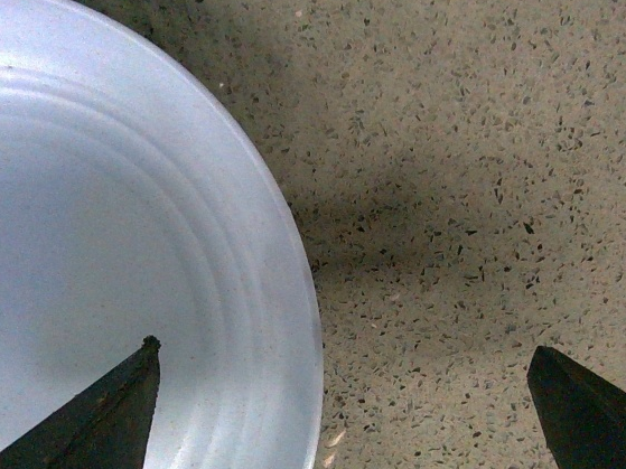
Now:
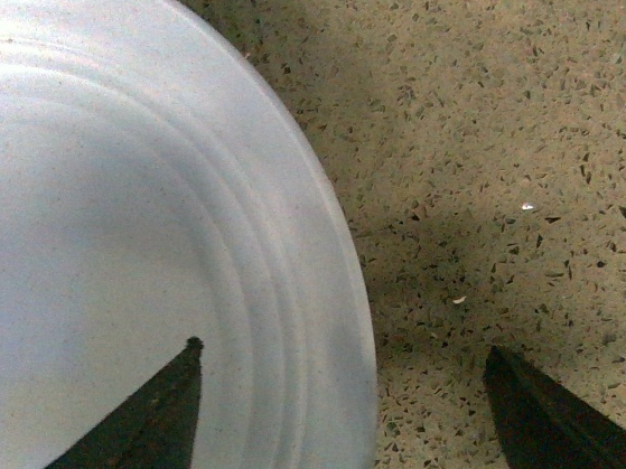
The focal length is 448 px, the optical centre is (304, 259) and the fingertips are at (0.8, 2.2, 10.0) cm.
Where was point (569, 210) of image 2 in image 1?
[484, 225]
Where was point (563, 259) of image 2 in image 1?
[478, 264]
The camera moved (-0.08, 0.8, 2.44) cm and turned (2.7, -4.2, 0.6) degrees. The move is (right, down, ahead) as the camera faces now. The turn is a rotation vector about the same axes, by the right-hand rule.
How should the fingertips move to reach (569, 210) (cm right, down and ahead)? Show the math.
In image 1: (484, 225)
Lens distortion: small
With the camera's turn undone = (484, 225) rotated by (-2.7, 4.2, -0.6) degrees = (523, 243)
Parallax in x = 523 - 569 = -46 px
Pixels from centre = 523 - 304 = 219 px
Depth = (focal length · move right - pixels from centre · move ahead) / parallax = (448 · (-0.08) - 219 · 2.44) / (-46) = (-35.84 - 534.36) / (-46) = -570.2 / (-46) = 12.4 cm
Right of the camera = (x - centre x) · depth / focal length = (569 - 304) · 12.4 / 448 = 7.3 cm
Down from the camera = (y - centre y) · depth / focal length = (210 - 259) · 12.4 / 448 = -1.4 cm
Offset = (right, down, depth) - fingertips = (7.3, -1.4, 12.4) - (0.8, 2.2, 10.0) = (6.5, -3.6, 2.4) cm
Would closing now pinch that exact spot? no
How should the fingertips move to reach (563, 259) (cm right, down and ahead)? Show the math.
In image 1: (478, 264)
Lens distortion: small
With the camera's turn undone = (478, 264) rotated by (-2.7, 4.2, -0.6) degrees = (517, 284)
Parallax in x = 517 - 563 = -46 px
Pixels from centre = 517 - 304 = 213 px
Depth = (focal length · move right - pixels from centre · move ahead) / parallax = (448 · (-0.08) - 213 · 2.44) / (-46) = (-35.84 - 519.72) / (-46) = -555.56 / (-46) = 12.1 cm
Right of the camera = (x - centre x) · depth / focal length = (563 - 304) · 12.1 / 448 = 7.0 cm
Down from the camera = (y - centre y) · depth / focal length = (259 - 259) · 12.1 / 448 = 0.0 cm
Offset = (right, down, depth) - fingertips = (7.0, 0.0, 12.1) - (0.8, 2.2, 10.0) = (6.2, -2.2, 2.1) cm
Would closing now pinch that exact spot? no
